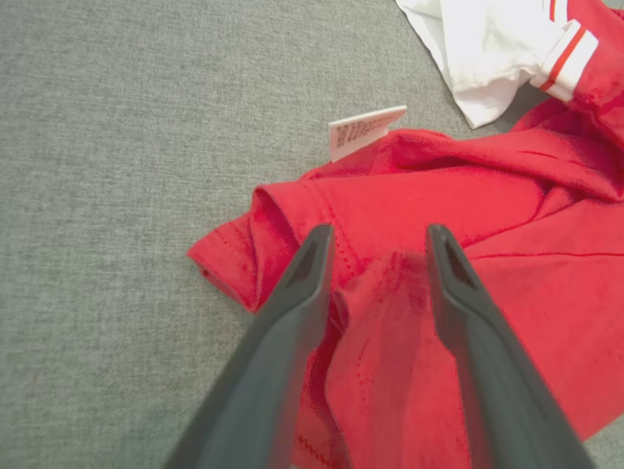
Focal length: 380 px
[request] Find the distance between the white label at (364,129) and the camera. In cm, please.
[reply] approx. 12.6 cm
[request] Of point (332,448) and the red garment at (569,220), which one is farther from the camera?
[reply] the red garment at (569,220)
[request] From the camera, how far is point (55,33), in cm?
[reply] approx. 15.7 cm
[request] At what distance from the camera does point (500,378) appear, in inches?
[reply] approx. 2.5 in
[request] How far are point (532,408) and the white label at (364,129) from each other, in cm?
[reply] approx. 9.6 cm
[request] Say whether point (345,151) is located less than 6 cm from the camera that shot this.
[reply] no
